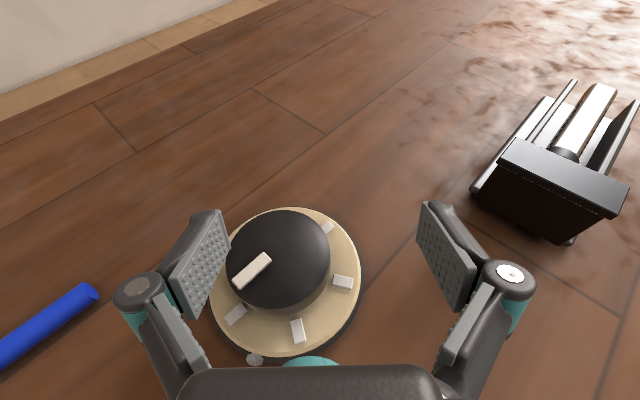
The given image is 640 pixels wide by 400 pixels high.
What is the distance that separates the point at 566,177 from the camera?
0.17 meters

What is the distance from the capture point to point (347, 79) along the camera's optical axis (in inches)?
13.30

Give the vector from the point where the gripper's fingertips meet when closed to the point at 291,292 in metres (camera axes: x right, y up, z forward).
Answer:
(-0.017, -0.040, 0.016)

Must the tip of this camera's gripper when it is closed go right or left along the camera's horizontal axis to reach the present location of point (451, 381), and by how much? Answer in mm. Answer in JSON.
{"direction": "right", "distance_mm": 32}

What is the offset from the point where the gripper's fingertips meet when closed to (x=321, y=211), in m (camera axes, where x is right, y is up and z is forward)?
(0.001, 0.003, 0.093)

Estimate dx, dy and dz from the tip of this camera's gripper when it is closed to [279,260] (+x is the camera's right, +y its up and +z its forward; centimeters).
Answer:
(-2.5, -2.4, 2.6)

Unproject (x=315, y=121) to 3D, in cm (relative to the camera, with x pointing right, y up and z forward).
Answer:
(-0.5, 8.6, 29.5)

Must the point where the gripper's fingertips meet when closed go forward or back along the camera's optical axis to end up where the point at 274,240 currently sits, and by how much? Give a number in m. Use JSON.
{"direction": "forward", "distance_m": 0.034}

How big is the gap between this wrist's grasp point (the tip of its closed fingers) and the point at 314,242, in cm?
3.5

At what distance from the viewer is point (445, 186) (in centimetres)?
23.8

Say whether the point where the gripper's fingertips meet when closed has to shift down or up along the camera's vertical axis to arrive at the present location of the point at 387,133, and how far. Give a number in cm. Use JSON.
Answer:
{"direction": "up", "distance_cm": 8.1}

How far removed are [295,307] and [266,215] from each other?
6.2cm

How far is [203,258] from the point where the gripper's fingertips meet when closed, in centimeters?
5.6

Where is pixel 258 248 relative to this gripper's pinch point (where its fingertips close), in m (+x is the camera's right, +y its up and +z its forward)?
(-0.039, -0.018, 0.031)

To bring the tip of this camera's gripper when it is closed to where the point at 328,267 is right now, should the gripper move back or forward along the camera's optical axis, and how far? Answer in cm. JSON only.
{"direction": "forward", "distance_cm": 2.8}

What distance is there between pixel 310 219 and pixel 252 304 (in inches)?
2.49

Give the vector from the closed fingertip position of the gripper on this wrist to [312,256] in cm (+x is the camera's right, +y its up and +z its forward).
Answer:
(-0.5, -2.2, 2.7)

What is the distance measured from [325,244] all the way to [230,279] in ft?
0.20

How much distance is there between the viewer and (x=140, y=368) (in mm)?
169

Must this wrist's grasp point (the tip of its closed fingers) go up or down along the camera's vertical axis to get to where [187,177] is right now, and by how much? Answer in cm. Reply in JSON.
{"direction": "up", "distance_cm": 3.4}
